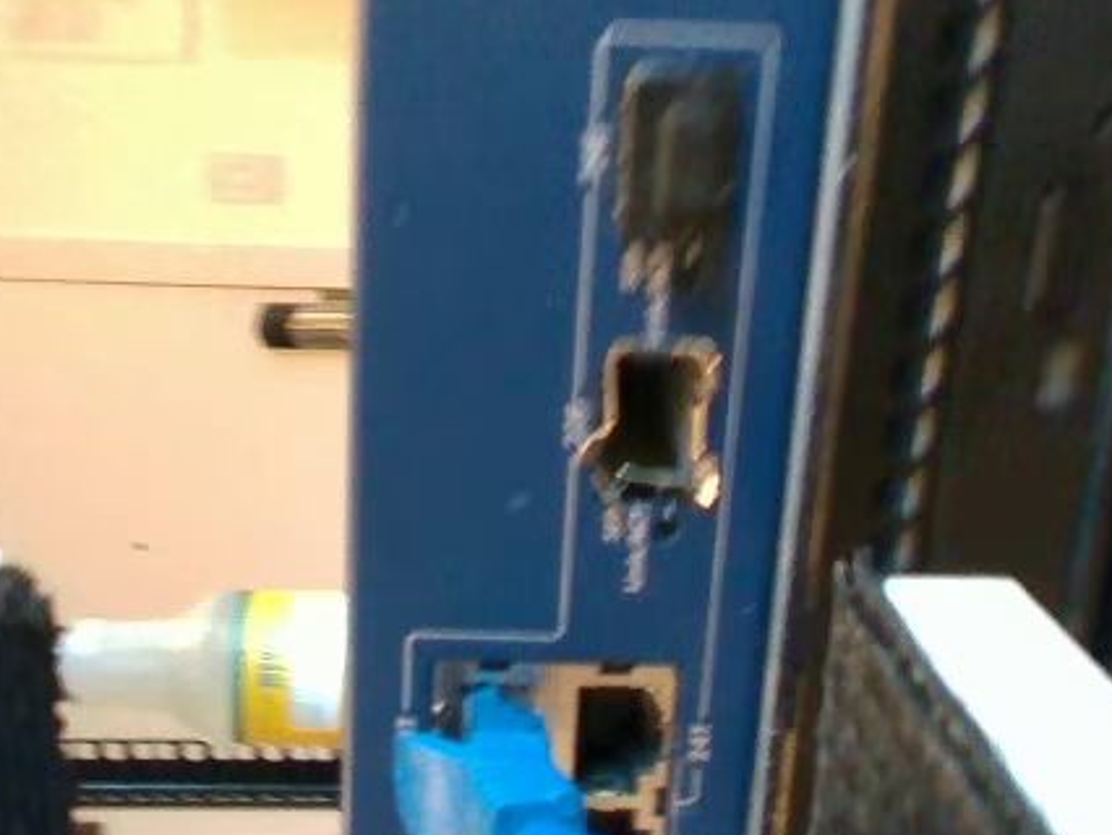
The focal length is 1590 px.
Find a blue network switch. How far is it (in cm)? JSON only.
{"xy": [604, 160], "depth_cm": 14.4}
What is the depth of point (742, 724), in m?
0.16
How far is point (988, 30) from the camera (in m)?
0.13
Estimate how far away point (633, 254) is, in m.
0.15
